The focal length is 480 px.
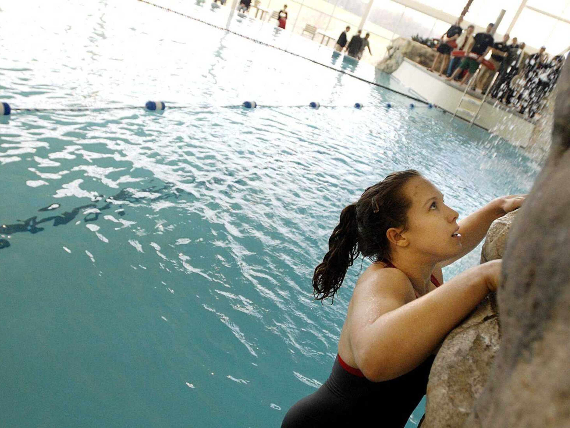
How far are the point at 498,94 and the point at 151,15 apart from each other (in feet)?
38.5

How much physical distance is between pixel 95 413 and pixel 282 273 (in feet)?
5.79

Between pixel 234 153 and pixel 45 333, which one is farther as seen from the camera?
pixel 234 153

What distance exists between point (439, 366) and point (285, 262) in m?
2.60

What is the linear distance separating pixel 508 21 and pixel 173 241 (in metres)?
30.4

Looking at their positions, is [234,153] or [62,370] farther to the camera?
[234,153]

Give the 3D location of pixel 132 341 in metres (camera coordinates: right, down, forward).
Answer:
(-0.78, 0.65, 2.46)

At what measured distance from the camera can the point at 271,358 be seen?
2.74 metres

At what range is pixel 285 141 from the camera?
265 inches

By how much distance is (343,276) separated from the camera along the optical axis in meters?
1.90

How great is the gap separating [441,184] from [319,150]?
2.01m

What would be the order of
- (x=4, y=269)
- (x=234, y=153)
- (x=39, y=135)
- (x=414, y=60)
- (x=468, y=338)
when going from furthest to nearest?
(x=414, y=60), (x=234, y=153), (x=39, y=135), (x=4, y=269), (x=468, y=338)

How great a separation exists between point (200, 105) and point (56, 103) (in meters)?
2.27

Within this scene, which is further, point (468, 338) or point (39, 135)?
point (39, 135)

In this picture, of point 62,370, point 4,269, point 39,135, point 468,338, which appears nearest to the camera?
point 468,338

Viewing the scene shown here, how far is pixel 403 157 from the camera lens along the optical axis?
26.4 ft

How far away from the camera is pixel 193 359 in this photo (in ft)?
8.21

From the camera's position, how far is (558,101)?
0.79 metres

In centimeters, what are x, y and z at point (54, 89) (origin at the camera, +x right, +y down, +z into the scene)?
(-271, -146, 566)

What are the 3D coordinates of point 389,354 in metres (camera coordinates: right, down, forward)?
(0.25, 0.34, 1.17)

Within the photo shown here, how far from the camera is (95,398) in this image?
6.85ft

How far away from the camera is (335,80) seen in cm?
1445

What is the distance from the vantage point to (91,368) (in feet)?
7.29
